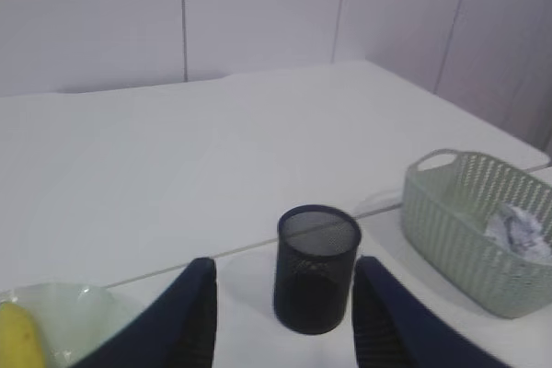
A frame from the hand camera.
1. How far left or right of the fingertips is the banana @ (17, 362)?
My estimate is 20.8cm to the left.
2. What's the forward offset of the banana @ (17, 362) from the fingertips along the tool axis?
It's 17.9cm.
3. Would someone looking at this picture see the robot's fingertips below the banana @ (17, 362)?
No.
